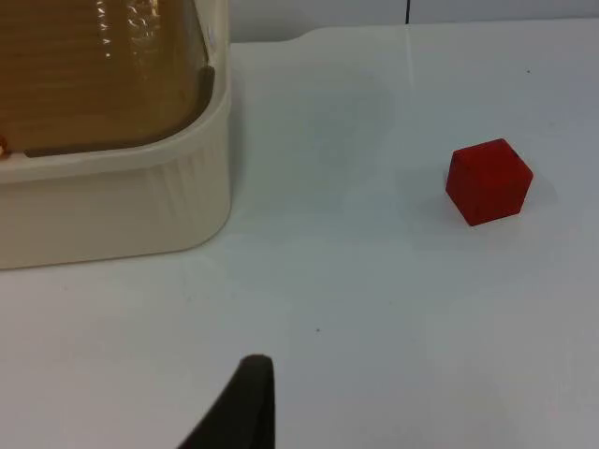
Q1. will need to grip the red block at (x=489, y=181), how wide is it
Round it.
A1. About 8 cm.

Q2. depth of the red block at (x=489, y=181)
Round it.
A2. I'd estimate 48 cm.

